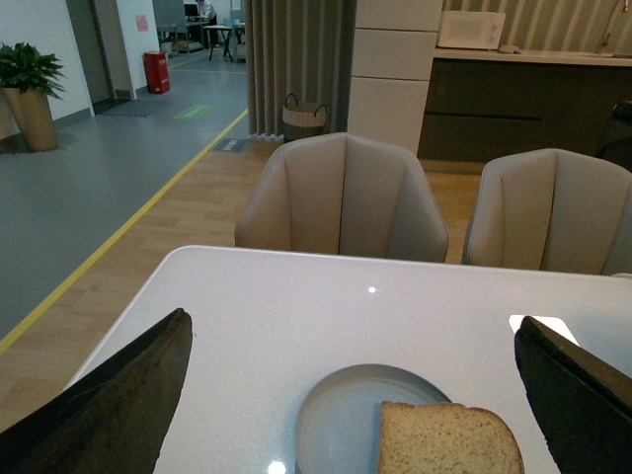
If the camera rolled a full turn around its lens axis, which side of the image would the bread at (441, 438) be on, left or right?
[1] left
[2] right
[2]
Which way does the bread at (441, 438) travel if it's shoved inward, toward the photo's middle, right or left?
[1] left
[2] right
[1]
